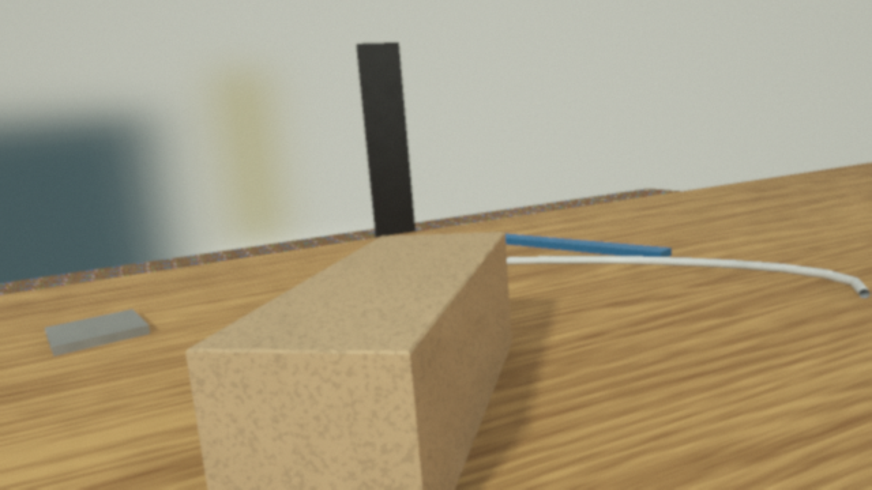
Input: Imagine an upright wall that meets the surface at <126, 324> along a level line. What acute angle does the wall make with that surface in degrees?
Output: 88°.
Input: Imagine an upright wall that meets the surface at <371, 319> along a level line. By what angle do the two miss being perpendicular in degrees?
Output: 0°.
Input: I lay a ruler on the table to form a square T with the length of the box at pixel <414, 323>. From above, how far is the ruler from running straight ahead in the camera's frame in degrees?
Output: 76°.
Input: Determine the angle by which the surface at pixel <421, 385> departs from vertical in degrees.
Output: 0°.
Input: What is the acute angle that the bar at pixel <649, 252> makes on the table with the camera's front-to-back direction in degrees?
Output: 43°.
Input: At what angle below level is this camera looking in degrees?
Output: 11°.
